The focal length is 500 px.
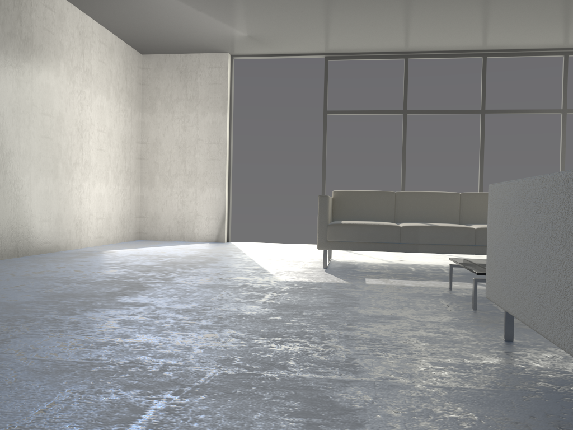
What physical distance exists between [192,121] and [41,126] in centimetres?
229

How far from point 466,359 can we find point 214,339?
34.4 inches

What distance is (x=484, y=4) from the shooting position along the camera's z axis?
482cm

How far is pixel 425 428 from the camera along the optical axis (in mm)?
1114

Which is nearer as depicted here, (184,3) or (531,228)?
(531,228)

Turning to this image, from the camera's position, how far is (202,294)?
273 cm

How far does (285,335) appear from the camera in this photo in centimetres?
189

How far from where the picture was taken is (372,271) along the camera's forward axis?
12.7 feet

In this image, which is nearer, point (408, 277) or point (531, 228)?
point (531, 228)

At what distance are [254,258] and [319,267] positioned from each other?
2.70 ft

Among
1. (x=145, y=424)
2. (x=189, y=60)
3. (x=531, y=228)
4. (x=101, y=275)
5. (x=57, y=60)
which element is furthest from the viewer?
(x=189, y=60)

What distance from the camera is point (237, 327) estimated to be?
1995mm

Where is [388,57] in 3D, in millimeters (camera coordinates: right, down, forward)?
(1309, -2023, 6397)

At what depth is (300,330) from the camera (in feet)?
6.50

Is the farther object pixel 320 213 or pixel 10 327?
pixel 320 213

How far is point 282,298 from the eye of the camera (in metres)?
2.66

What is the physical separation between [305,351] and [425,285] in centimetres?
174

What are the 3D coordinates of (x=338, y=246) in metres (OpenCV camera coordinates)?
(0.42, 0.25, 3.99)

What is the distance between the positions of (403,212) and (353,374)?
3183mm

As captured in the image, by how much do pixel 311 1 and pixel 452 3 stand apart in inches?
53.5

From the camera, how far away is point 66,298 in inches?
99.2

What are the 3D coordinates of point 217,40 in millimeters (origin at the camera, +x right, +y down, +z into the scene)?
(-833, -2124, 6028)

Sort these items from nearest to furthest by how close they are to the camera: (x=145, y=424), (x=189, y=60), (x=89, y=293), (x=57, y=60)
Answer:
(x=145, y=424)
(x=89, y=293)
(x=57, y=60)
(x=189, y=60)
